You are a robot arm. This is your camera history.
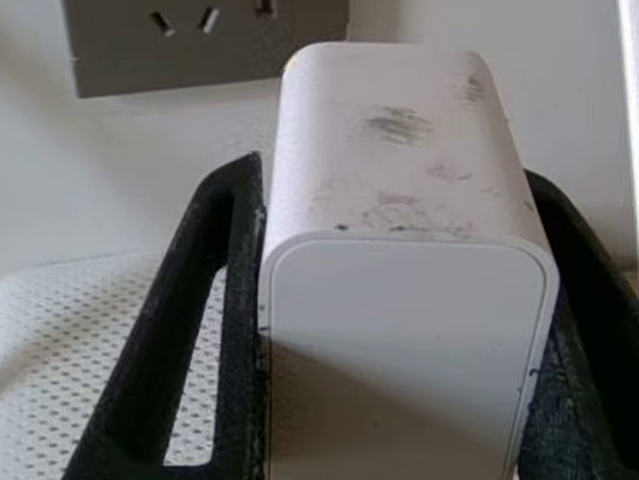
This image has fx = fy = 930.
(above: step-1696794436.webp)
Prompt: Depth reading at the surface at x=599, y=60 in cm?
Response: 33.7 centimetres

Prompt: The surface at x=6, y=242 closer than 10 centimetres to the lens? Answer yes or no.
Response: no

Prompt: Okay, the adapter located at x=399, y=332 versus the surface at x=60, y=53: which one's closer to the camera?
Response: the adapter located at x=399, y=332

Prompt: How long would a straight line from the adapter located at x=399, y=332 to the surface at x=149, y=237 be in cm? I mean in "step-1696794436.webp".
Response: 25.0 centimetres

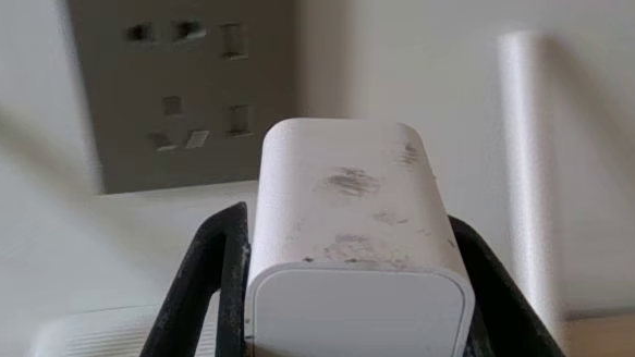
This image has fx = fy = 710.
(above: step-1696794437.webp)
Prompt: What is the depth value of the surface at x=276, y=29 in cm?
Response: 27.9 centimetres

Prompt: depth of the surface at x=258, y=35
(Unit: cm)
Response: 27.9 centimetres

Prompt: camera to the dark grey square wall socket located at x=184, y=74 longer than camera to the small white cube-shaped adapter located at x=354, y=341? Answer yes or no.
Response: yes

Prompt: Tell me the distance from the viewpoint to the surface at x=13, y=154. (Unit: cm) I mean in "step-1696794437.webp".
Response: 28.9 centimetres

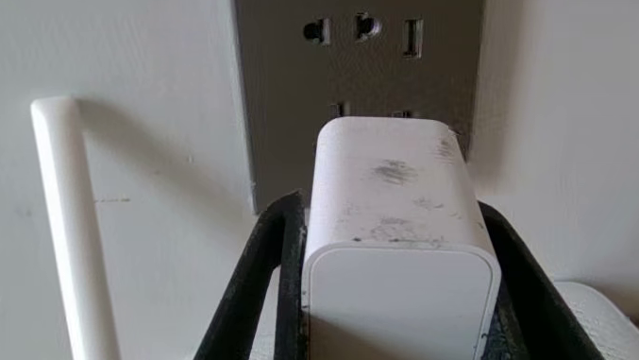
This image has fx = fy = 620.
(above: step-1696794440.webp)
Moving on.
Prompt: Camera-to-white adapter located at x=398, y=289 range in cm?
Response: 9.2 centimetres

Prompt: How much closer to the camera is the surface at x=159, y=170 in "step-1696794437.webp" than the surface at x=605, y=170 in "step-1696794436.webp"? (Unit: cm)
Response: 6.7 centimetres

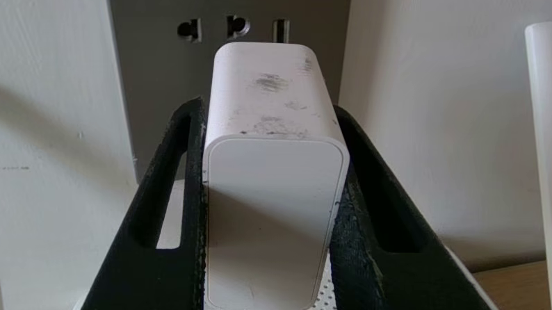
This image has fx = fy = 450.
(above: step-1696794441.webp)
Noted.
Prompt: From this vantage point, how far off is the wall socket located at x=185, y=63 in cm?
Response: 16.3 centimetres

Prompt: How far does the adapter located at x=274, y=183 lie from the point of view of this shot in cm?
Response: 9.7 centimetres

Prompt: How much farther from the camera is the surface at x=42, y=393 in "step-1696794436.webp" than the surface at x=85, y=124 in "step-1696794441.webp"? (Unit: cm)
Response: 12.4 centimetres

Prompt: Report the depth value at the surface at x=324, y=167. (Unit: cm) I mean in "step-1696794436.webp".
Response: 9.9 centimetres

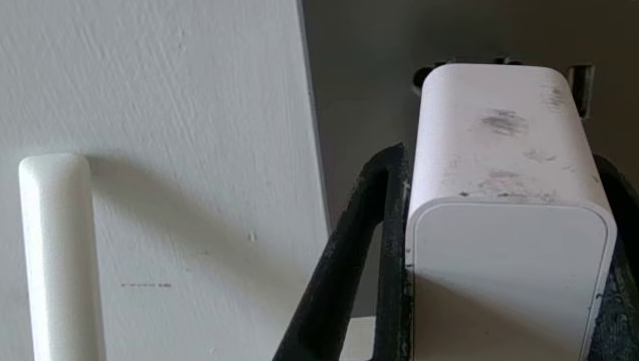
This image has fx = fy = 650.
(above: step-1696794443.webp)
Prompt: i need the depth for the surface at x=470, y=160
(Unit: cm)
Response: 9.6 centimetres

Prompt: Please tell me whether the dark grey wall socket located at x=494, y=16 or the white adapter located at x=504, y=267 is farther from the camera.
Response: the dark grey wall socket

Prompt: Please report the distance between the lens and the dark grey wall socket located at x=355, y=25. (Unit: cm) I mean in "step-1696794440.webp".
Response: 21.1 centimetres

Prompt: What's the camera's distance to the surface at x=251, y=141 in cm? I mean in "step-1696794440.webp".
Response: 22.0 centimetres

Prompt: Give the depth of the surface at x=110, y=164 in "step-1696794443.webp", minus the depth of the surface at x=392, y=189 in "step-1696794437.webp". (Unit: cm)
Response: 5.7 centimetres

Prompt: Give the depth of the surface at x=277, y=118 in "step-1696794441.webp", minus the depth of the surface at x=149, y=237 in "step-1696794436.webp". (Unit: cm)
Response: -23.9 centimetres

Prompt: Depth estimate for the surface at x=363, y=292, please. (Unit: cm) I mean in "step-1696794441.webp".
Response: 8.3 centimetres

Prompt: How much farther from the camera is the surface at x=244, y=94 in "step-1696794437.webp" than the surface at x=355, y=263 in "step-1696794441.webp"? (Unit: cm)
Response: 20.1 centimetres

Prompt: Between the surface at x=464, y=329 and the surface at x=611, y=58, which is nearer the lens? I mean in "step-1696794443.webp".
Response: the surface at x=464, y=329

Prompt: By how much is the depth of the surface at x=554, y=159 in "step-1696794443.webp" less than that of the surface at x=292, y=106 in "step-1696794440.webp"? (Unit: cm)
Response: 12.3 centimetres

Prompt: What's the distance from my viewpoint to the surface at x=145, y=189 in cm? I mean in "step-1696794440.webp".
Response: 22.7 centimetres

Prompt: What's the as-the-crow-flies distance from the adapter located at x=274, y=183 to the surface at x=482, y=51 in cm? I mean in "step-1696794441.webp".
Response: 15.8 centimetres

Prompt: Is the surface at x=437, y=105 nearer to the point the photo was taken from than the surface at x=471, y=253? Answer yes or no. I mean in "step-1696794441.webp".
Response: yes

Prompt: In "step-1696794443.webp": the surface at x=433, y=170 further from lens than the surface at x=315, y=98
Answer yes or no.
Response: no

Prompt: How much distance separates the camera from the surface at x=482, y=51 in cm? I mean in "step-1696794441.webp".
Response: 21.3 centimetres

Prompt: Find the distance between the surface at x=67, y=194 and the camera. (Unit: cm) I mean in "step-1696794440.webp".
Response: 19.9 centimetres

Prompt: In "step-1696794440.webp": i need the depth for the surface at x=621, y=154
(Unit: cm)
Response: 27.2 centimetres

